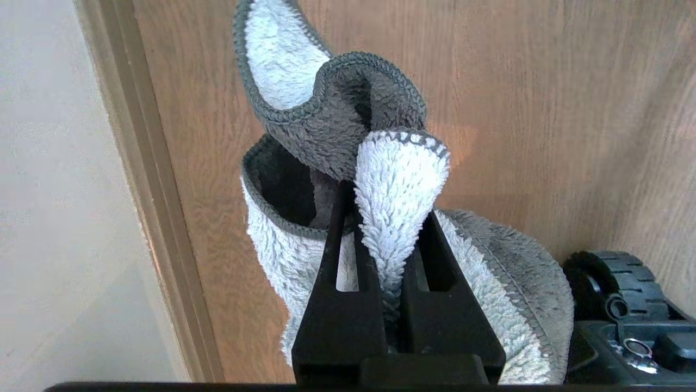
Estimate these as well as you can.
(1) What distance separates the spot at (561,244) from the camera, in centimeters? Answer in a sentence.
Solution: Looking through the camera, the spot at (561,244) is about 52.7 centimeters away.
(2) Let me know the depth of the spot at (88,267). Use centimeters. Answer in a sentence.
Solution: The camera is separated from the spot at (88,267) by 35.8 centimeters.
(3) Does the spot at (33,342) appear deeper in the image than the spot at (509,100)? (Y/N)
Solution: N.
(4) Tell me the distance from the camera to the spot at (64,161). Use centimeters. Answer in a sentence.
Solution: The spot at (64,161) has a depth from the camera of 32.5 centimeters.
